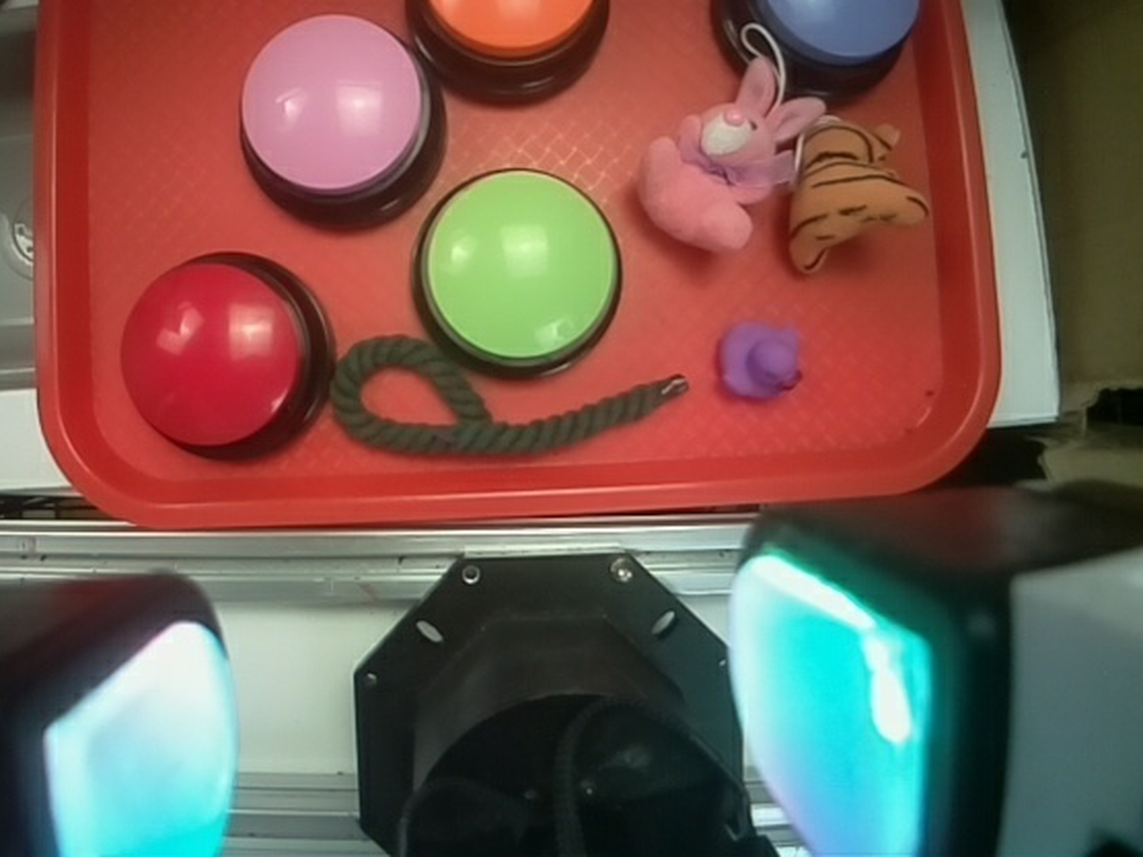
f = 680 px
How much jaw opening does the pink button seen at <334, 87> require?
A gripper closing on the pink button seen at <334, 87> needs an opening of about 73 millimeters.

From where this photo was taken, how far away is the pink plush toy?
In camera coordinates, the pink plush toy has a depth of 267 millimeters.

i need the depth for the pink button seen at <334, 87>
Measured from the camera, the pink button seen at <334, 87> is 266 millimeters away.

